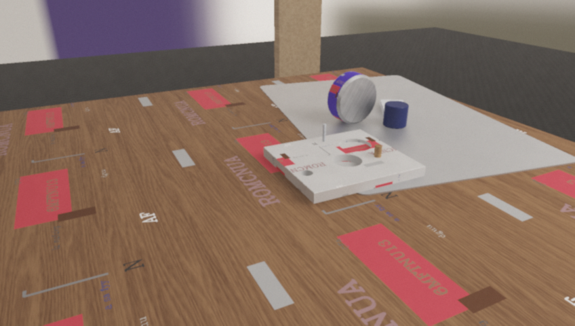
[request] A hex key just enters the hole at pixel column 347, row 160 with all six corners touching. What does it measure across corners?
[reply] 4cm
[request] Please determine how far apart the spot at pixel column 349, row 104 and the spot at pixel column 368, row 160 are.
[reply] 17cm
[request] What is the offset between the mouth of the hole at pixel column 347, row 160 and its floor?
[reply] 1cm
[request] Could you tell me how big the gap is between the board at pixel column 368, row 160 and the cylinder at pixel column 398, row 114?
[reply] 7cm
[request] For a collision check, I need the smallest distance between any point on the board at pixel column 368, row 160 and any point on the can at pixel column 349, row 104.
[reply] 5cm
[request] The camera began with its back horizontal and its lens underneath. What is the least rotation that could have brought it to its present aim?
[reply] 65 degrees
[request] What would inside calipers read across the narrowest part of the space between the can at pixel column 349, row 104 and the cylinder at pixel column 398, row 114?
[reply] 2cm
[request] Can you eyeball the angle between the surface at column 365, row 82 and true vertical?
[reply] 1 degree
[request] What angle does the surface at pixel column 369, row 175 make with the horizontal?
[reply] 1 degree
